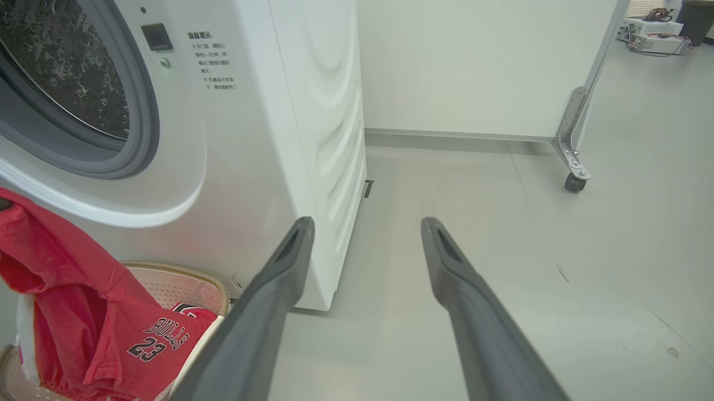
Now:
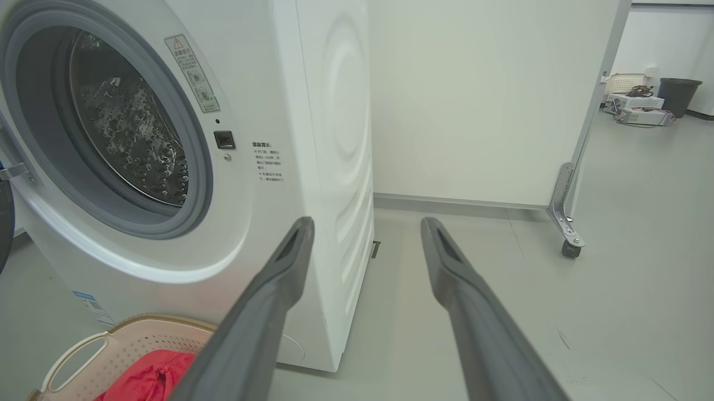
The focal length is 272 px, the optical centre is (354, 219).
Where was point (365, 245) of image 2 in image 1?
[356, 183]
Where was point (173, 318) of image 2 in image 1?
[147, 266]
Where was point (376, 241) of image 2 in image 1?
[369, 180]
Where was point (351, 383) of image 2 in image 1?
[342, 323]
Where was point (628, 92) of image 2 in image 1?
[645, 16]
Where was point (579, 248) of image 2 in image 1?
[584, 181]
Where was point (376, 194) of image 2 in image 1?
[367, 129]
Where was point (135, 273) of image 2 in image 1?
[95, 219]
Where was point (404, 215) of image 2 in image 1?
[398, 152]
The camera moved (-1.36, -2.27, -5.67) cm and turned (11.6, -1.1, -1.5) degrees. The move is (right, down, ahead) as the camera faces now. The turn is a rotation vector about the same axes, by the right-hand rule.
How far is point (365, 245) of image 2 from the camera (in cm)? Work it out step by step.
Match in image 1: (356, 183)
Lens distortion: small
With the camera's turn undone = (356, 183) rotated by (-11.6, 1.1, 1.5) degrees = (361, 238)
Parallax in y = 238 - 245 = -7 px, too small to triangulate
Estimated depth ≈ 75.3 cm
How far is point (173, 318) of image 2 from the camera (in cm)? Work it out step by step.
Match in image 1: (147, 266)
Lens distortion: small
With the camera's turn undone = (147, 266) rotated by (-11.6, 1.1, 1.5) degrees = (142, 319)
Parallax in x = 142 - 173 = -31 px
Pixels from centre = 142 - 354 = -212 px
Depth = (focal length · move right - pixels from centre · move ahead) / parallax = (272 · (-1.36) - (-212) · (-5.67)) / (-31) = (-369.92 - 1202.04) / (-31) = -1571.96 / (-31) = 50.7 cm
